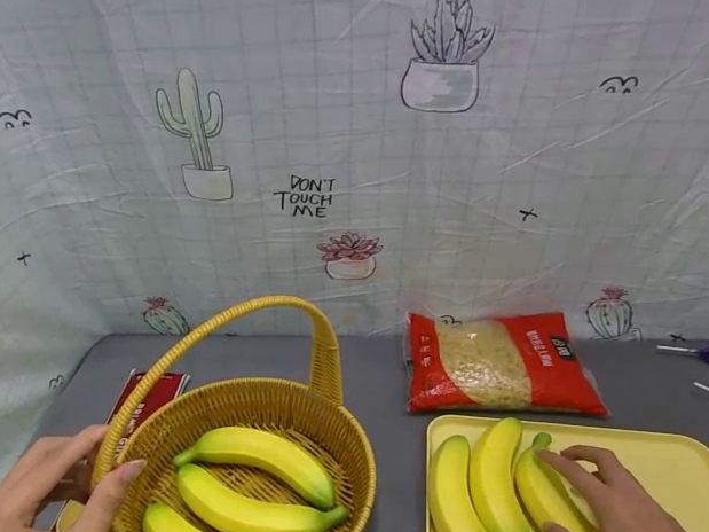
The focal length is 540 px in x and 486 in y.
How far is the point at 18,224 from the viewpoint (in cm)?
58.7

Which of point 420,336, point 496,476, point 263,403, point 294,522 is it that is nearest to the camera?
point 294,522

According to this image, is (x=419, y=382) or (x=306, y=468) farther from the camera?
(x=419, y=382)

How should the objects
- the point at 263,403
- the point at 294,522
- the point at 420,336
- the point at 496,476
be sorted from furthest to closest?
the point at 420,336, the point at 263,403, the point at 496,476, the point at 294,522

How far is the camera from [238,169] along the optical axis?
61.3cm

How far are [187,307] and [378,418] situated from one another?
0.324 metres

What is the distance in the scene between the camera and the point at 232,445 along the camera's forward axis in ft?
1.861

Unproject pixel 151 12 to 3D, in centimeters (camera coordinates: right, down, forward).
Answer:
(-19.3, -26.5, 51.3)

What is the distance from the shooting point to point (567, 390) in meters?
0.659

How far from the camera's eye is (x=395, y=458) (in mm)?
602

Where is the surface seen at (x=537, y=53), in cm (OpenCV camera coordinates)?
(17.8, -22.9, 55.3)

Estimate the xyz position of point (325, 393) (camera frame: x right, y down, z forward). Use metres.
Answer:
(-0.032, 0.153, 0.577)

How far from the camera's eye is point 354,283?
73.0 cm

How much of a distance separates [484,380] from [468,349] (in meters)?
0.056

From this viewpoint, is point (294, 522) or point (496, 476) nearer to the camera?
point (294, 522)

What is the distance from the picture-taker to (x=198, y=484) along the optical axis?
1.705 feet

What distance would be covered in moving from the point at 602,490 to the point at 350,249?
0.394 metres

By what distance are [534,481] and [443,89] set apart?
0.448 meters

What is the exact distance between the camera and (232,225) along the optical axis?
660mm

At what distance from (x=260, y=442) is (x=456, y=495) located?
0.689ft

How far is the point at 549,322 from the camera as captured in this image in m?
0.765

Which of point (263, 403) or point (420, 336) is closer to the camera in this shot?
point (263, 403)

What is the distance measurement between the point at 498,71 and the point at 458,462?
44.6cm
